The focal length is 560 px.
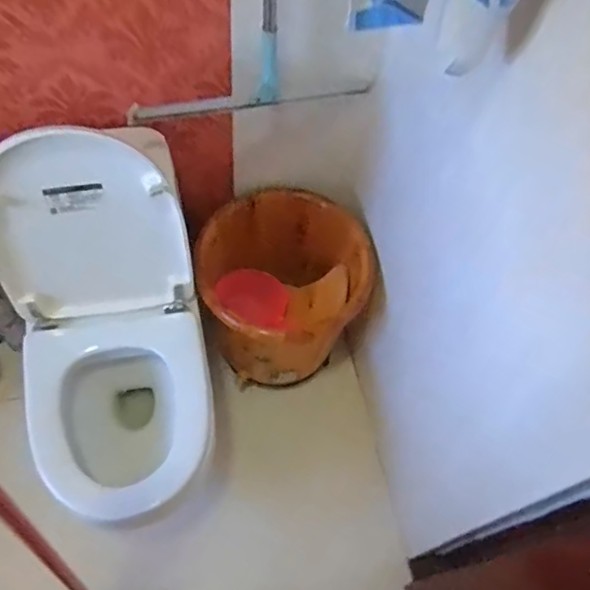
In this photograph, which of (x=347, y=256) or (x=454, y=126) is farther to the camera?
(x=347, y=256)

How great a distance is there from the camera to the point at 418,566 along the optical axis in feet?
3.96

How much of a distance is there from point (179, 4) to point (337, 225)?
0.56m

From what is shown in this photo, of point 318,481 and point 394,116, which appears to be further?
point 318,481

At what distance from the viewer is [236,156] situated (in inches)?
50.82

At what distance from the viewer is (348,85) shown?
3.830 ft

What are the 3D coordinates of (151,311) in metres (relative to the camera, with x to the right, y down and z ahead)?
(-0.299, 0.040, 1.152)

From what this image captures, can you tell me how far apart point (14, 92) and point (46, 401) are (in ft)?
1.91

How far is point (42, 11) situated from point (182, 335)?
1.986 ft

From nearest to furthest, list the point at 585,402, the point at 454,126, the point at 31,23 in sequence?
the point at 585,402 → the point at 454,126 → the point at 31,23

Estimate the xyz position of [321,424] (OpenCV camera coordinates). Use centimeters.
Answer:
(6.8, 34.6, 144.6)

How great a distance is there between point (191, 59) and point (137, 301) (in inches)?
18.03

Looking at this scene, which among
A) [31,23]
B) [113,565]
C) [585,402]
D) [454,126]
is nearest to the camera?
[585,402]

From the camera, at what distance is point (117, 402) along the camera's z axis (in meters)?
1.22

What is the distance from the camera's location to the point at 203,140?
1237mm

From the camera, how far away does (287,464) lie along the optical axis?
56.44 inches

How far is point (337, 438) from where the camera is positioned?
143.1 cm

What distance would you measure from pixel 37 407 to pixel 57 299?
21.1 centimetres

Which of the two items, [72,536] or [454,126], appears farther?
[72,536]

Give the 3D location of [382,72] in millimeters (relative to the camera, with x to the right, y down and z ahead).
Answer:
(164, -413, 1163)

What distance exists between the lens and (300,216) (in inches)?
54.20

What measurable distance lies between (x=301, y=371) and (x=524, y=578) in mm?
647

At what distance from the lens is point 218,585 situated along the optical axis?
1335 mm
